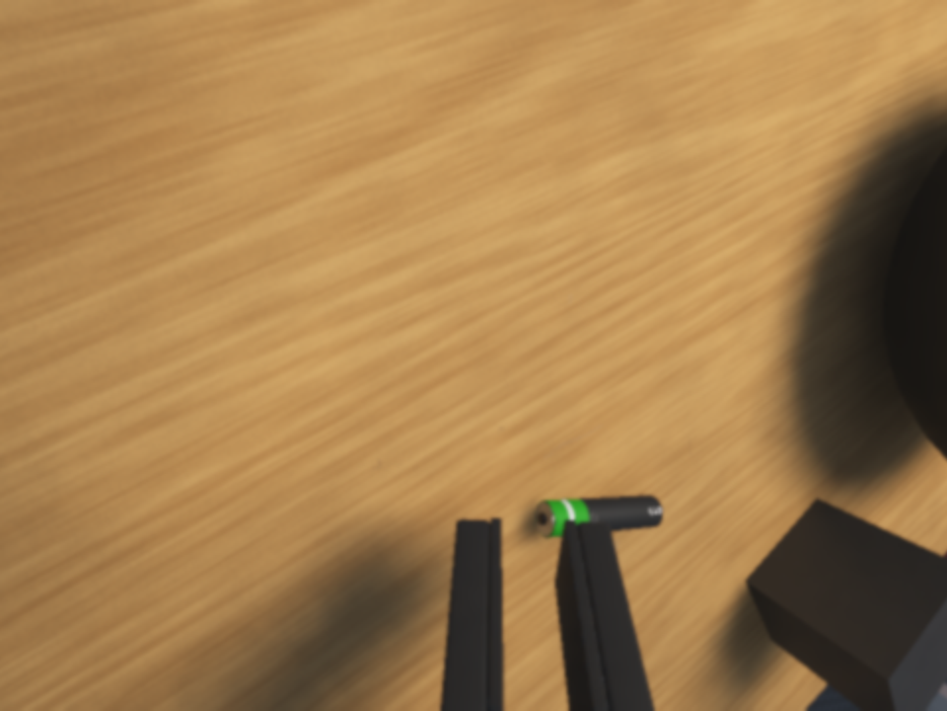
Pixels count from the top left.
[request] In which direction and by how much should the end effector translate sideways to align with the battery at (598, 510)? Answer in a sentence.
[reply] The side-to-side move that centers the gripper on the battery at (598, 510) is 2.4 cm to the right.
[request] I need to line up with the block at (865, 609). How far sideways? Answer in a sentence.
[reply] With respect to the gripper tips, the lateral displacement of the block at (865, 609) is 13.1 cm to the right.
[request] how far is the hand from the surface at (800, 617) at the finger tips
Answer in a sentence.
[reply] The distance from the fingertips to the surface at (800, 617) is 15.0 cm.
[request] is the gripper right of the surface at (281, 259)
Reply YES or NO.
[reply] YES
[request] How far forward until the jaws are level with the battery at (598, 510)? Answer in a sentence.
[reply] Only counting the approach direction, the battery at (598, 510) is forward of the fingertip plane by 3.0 cm.
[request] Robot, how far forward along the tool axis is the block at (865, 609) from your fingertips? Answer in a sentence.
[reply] The approach-axis offset between the TCP and the block at (865, 609) is 3.4 cm.
